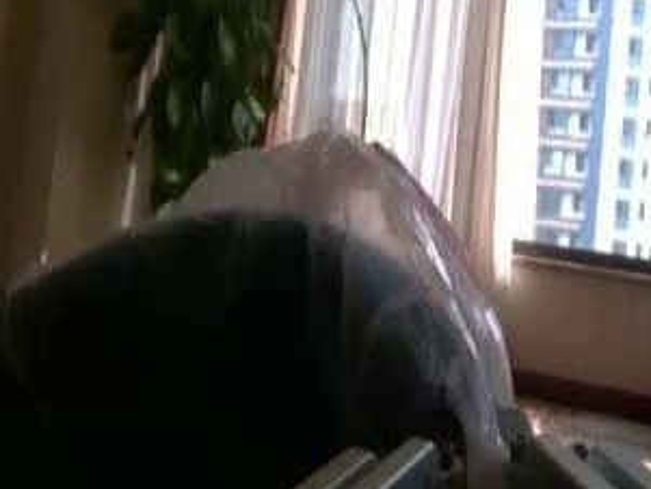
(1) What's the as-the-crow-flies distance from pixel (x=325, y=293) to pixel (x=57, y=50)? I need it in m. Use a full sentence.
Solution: A straight line from pixel (x=325, y=293) to pixel (x=57, y=50) would be 3.10 m long.
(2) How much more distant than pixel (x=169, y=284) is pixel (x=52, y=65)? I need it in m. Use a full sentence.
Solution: The distance from the camera to pixel (x=52, y=65) exceeds that to pixel (x=169, y=284) by 2.83 m.
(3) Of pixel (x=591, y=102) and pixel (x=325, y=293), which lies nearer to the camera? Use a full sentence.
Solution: Weighing pixel (x=591, y=102) against pixel (x=325, y=293) for camera distance, the nearer is pixel (x=325, y=293).
